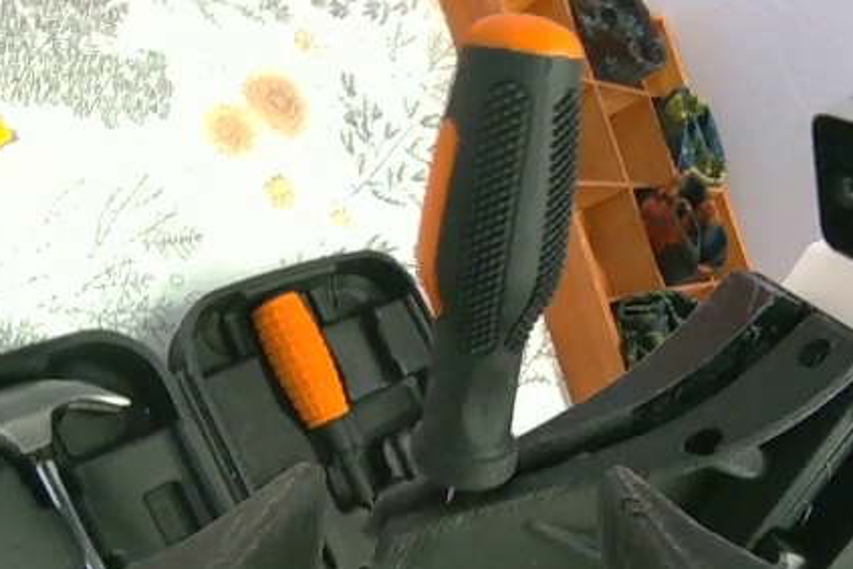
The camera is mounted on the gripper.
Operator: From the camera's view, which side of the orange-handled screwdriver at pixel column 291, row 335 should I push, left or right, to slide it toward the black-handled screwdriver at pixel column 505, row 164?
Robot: Left
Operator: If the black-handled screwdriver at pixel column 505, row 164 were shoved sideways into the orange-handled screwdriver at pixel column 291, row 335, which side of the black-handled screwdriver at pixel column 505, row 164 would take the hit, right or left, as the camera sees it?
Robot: Left
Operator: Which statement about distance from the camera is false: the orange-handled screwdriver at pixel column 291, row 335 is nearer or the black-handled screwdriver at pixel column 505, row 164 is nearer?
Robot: The orange-handled screwdriver is nearer
